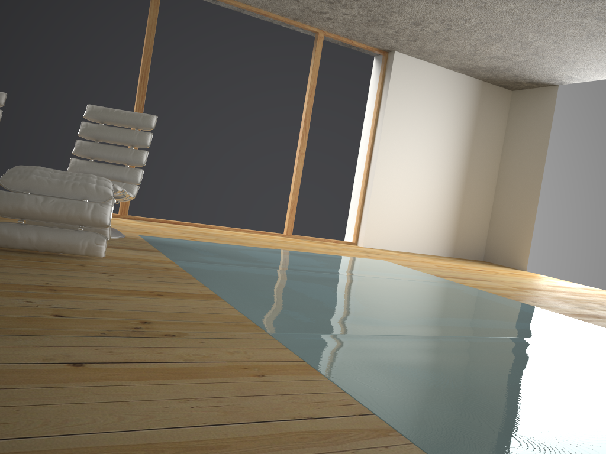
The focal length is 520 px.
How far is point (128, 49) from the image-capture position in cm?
516

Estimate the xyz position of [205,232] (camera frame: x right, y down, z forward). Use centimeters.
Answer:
(-97, 21, 525)

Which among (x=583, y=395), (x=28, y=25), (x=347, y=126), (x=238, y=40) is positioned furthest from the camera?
(x=347, y=126)

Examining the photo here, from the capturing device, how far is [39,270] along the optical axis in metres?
2.33

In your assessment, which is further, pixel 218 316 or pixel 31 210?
pixel 31 210

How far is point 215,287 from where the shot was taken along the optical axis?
259cm

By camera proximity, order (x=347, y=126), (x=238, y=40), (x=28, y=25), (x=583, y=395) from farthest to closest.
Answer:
(x=347, y=126) > (x=238, y=40) > (x=28, y=25) > (x=583, y=395)

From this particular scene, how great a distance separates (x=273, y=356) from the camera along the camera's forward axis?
1.65m

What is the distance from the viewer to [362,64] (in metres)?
6.42

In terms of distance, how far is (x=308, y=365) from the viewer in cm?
162

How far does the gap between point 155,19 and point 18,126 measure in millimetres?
1660

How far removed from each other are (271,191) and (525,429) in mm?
4812

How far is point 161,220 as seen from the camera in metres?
5.46

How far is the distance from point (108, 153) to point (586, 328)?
11.6ft

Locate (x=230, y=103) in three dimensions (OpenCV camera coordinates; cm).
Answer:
(-79, -117, 569)

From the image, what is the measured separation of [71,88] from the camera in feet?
16.3

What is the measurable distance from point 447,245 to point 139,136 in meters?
4.56

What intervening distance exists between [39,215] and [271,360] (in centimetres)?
168

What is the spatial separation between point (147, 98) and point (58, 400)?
4.57 m

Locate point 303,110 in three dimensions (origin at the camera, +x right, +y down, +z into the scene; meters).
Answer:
(0.00, -1.18, 6.11)

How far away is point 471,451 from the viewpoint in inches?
46.9

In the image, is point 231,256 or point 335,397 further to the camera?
point 231,256
